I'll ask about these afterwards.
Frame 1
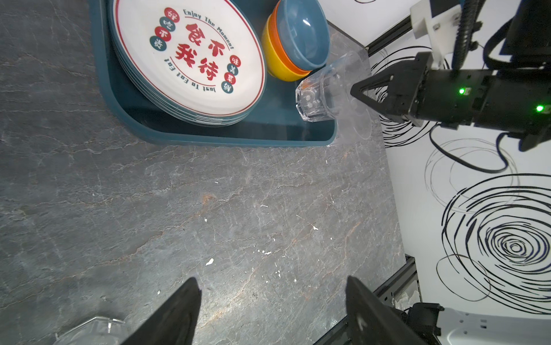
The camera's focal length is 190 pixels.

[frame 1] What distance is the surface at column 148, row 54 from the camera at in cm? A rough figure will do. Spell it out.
twenty-three centimetres
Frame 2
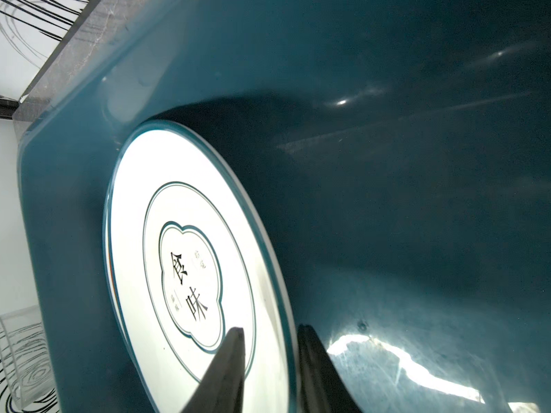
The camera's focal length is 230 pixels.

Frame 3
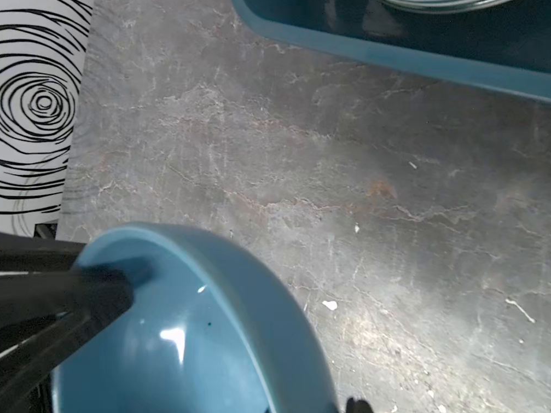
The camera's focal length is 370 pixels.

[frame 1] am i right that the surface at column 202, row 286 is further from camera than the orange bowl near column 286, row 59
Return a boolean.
false
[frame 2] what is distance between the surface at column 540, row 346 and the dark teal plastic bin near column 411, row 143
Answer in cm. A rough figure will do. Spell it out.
eight centimetres
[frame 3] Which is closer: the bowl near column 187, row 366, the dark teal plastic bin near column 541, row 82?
the dark teal plastic bin
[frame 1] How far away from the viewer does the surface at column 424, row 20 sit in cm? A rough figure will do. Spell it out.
twenty-four centimetres
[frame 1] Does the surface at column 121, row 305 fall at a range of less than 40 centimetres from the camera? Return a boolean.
true
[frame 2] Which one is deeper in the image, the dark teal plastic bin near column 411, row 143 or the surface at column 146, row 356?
the surface at column 146, row 356
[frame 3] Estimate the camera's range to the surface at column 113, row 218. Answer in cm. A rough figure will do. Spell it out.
forty-seven centimetres
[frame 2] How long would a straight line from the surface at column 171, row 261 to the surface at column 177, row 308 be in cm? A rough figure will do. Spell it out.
three centimetres
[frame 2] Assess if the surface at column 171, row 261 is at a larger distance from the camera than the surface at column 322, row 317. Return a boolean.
true
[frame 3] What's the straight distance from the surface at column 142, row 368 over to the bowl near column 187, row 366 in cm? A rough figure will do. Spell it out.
two centimetres
